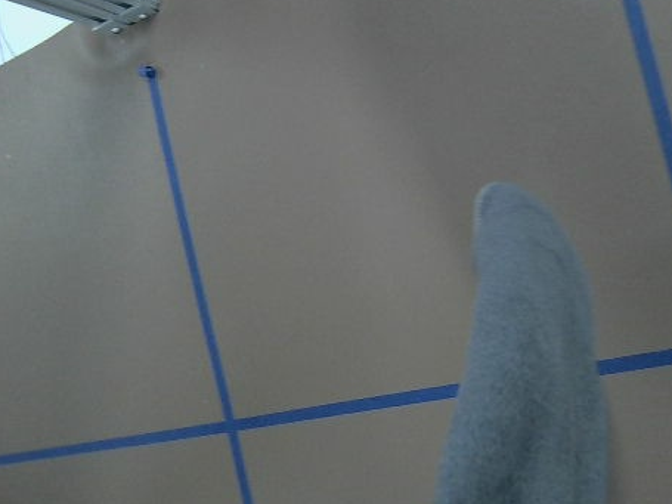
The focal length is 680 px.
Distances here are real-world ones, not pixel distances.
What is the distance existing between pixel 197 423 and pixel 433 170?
313 millimetres

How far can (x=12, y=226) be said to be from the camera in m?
0.725

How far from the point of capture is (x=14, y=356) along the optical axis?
73.4 centimetres

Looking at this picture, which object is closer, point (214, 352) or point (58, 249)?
point (214, 352)

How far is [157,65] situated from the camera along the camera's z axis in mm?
622

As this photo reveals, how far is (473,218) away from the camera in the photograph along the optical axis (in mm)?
492

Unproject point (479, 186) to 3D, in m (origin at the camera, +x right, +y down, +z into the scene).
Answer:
(0.103, -0.047, 0.488)

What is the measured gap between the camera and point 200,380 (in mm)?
617

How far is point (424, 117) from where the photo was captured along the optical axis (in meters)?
0.504

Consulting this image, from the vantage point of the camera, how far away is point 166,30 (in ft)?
2.015

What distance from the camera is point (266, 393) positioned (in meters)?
0.583

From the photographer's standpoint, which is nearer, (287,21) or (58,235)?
(287,21)

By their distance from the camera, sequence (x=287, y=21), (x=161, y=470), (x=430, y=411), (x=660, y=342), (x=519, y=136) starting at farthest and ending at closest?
(x=161, y=470) > (x=287, y=21) > (x=430, y=411) > (x=519, y=136) > (x=660, y=342)

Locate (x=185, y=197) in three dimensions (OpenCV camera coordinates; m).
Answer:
(-0.134, -0.049, 0.615)

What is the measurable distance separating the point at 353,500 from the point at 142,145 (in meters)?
0.364

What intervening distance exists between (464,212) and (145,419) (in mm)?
364

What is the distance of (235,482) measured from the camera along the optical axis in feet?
1.980

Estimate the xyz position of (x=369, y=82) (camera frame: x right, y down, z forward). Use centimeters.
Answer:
(2.6, -13.1, 52.4)

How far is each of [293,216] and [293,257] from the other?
0.034 meters

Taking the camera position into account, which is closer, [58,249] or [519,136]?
[519,136]

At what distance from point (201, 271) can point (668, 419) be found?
38.8cm

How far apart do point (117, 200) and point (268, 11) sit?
231mm

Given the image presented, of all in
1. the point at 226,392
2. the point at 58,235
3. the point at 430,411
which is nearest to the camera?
the point at 430,411
